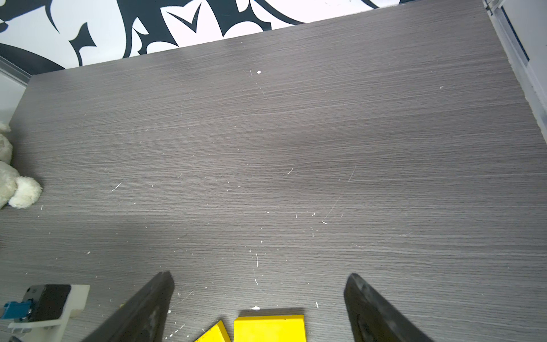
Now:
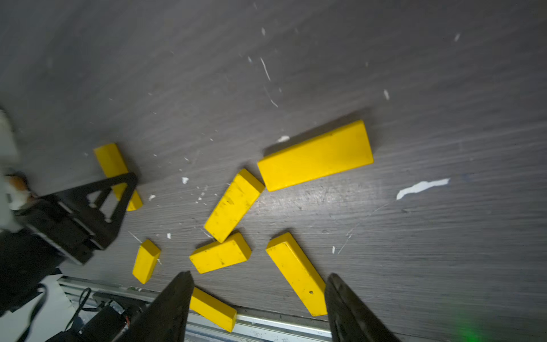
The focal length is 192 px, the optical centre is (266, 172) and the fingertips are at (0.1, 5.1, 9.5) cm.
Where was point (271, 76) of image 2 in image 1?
[259, 265]
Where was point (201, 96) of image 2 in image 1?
[212, 256]
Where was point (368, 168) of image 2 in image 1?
out of view
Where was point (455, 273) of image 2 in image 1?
out of view
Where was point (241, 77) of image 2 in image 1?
[241, 257]
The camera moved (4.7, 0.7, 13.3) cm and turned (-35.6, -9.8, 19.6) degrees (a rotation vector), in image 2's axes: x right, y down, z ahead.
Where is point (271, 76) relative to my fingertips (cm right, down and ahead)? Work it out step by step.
Match in image 1: (259, 265)
Lens distortion: small, but non-square pixels can throw off triangulation
Depth ≈ 15.8 cm
Right of the camera ≈ 0.4 cm
Down from the camera ≈ -7.4 cm
From the fingertips = (right, down, depth) - fingertips = (0.4, -7.4, 15.8) - (0.1, 5.1, 9.5) = (0.3, -12.5, 6.3) cm
Would the fingertips close on that exact spot? no
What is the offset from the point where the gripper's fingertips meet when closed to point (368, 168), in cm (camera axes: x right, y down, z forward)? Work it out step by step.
Match in image 1: out of view, so can't triangulate
Depth ≈ 15.3 cm
Right of the camera = (x - centre x) · depth / focal length = (368 - 266) · 15.3 / 192 = 8.1 cm
Down from the camera = (y - centre y) · depth / focal length = (168 - 172) · 15.3 / 192 = -0.3 cm
From the fingertips = (right, down, depth) - fingertips = (8.1, -0.3, 15.3) - (0.1, 5.1, 9.5) = (8.0, -5.4, 5.8) cm
Would the fingertips close on that exact spot? no
